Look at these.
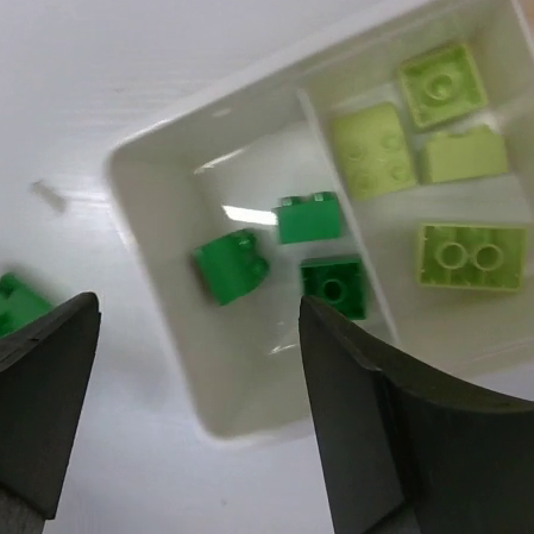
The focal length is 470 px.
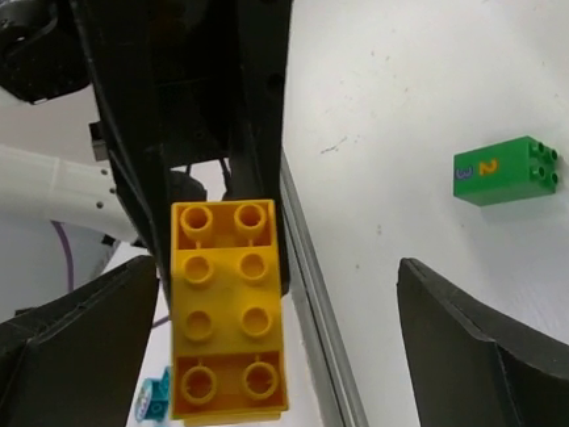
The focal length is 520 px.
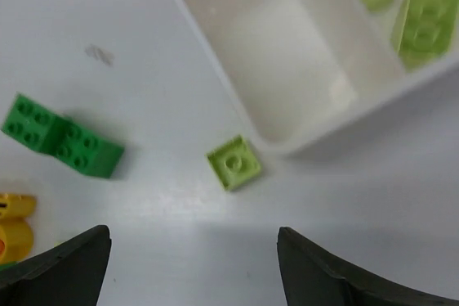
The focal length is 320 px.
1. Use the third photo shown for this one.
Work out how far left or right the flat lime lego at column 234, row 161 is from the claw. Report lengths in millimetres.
28 right
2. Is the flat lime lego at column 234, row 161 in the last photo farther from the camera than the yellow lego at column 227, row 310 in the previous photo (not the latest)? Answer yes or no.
Yes
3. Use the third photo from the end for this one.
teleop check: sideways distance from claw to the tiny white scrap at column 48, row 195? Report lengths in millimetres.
105 left
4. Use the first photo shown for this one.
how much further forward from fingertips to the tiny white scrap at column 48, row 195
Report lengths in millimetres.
141
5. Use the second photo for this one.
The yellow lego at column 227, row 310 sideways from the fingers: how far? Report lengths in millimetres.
13 left
